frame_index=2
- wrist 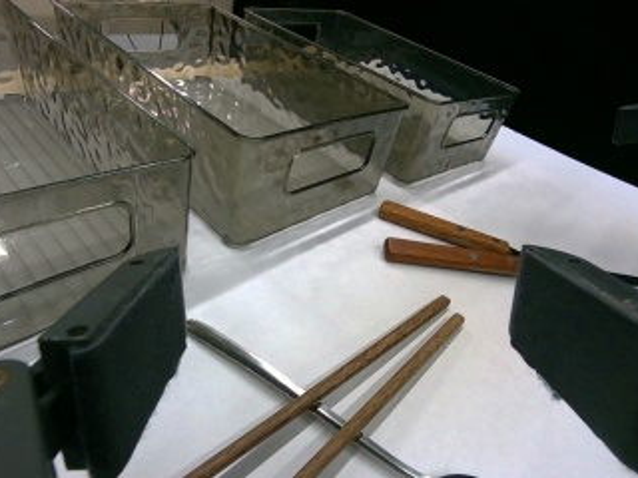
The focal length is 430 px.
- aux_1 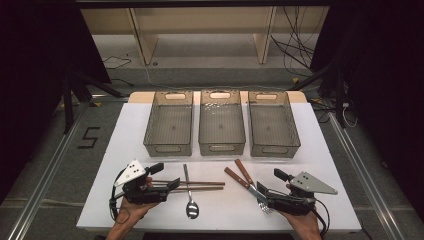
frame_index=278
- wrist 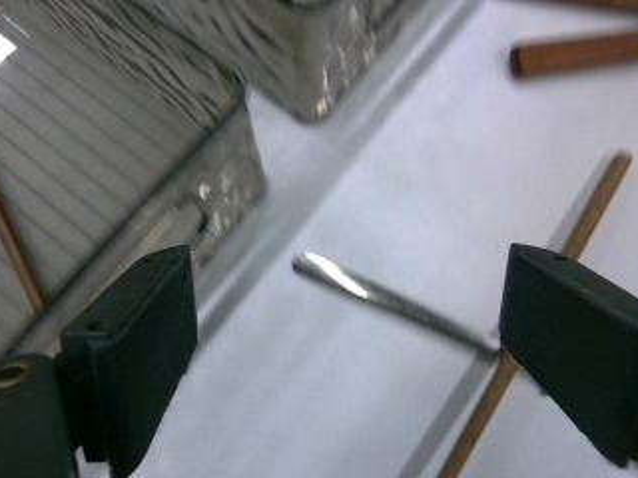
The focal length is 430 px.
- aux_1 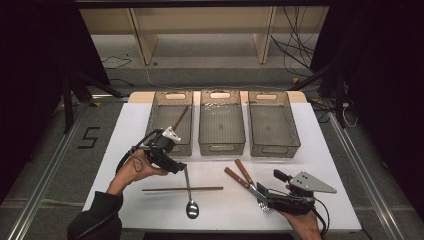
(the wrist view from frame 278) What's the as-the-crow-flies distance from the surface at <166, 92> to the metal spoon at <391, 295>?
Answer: 13.0 cm
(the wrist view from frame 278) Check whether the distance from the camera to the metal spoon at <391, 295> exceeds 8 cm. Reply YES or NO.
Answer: YES
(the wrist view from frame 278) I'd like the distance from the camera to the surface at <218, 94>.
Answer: 14.7 cm
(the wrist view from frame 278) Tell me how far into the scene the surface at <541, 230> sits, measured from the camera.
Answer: 19.2 cm
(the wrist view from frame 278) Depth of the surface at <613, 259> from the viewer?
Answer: 18.9 cm
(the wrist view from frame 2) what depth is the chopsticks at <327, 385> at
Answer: 19.4 cm
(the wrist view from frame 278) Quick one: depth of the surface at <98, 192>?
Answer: 19.3 cm
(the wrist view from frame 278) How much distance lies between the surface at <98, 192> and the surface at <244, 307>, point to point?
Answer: 8.5 cm
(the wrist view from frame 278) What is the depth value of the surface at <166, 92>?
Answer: 18.4 cm
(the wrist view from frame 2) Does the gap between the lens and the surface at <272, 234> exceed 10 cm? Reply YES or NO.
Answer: YES
